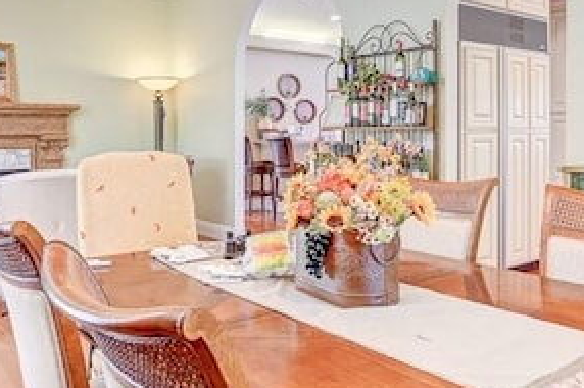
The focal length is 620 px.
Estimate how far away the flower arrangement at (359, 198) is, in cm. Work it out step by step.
Endpoints: (282, 205), (435, 205)
True size ≈ 38.5 cm
Size in the image = 435 - 282 = 153 px
Depth = focal length × true size / size in the image = 620 × 38.5 / 153 = 156.0 cm
